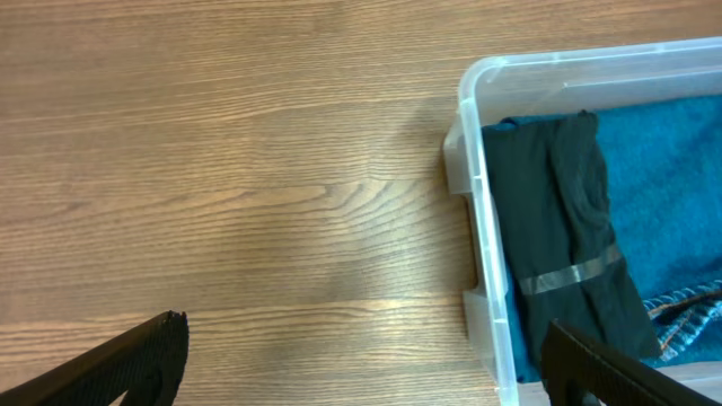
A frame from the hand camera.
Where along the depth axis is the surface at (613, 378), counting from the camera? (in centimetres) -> 6.8 cm
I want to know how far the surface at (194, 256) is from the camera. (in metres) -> 0.385 m
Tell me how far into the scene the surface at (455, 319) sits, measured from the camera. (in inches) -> 15.1 in
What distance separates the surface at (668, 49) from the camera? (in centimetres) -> 27.1 cm
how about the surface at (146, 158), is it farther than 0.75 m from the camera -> nope
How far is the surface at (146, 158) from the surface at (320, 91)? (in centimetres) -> 20.3 cm
